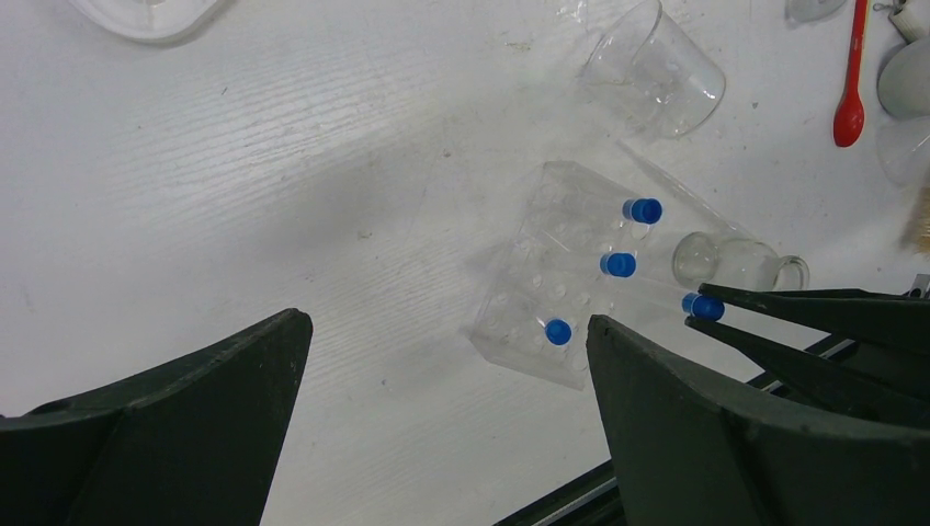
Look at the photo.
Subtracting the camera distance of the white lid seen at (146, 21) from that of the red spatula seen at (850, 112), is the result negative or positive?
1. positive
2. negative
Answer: 1. positive
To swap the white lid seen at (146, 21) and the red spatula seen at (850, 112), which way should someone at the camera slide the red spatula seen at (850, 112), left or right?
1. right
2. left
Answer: 2. left
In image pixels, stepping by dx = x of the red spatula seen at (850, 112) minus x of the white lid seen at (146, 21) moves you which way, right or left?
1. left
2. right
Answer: 2. right
